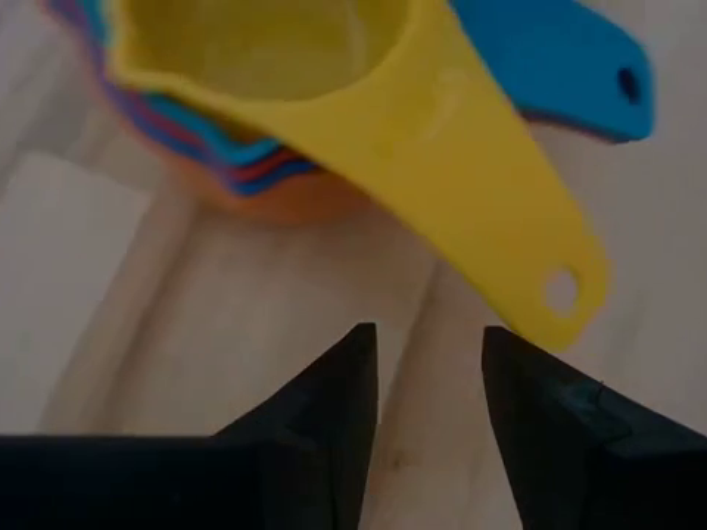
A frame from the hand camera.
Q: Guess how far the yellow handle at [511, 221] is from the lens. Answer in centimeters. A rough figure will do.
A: About 9 cm.
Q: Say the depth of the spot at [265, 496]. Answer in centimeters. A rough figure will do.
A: About 4 cm.
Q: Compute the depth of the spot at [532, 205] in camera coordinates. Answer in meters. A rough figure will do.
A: About 0.09 m.
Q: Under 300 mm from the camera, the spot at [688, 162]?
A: Yes.
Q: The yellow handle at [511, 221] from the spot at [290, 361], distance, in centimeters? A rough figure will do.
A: About 9 cm.
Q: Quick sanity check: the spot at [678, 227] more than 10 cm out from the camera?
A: Yes.
